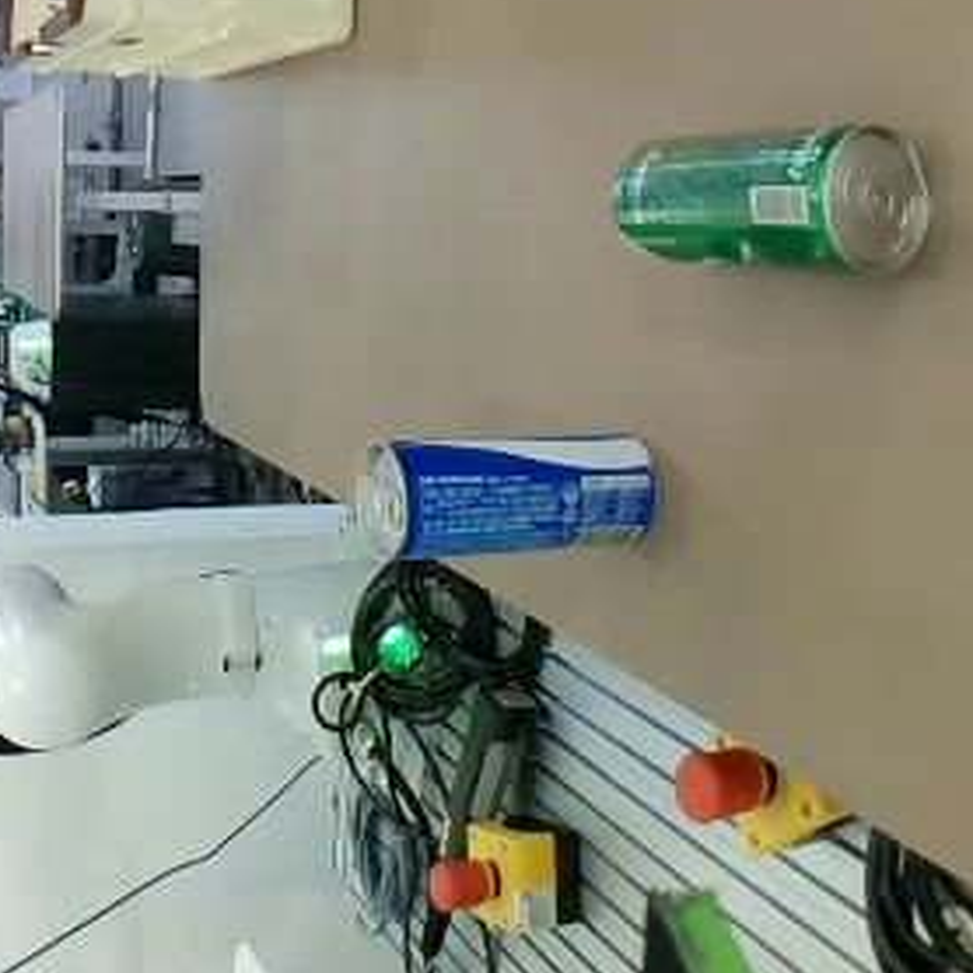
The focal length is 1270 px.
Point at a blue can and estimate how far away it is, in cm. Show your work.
Pixel: (505, 502)
Edge pixels: (358, 503), (655, 492)
Apparent span = sqrt((655 - 358)^2 + (503 - 492)^2) = 297 px
Actual span: about 13.8 cm
Depth = focal length * actual span / apparent span = 1270 * 13.8 / 297 = 59.0 cm
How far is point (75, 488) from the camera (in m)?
3.521
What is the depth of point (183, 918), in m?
2.059
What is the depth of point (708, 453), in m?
0.537
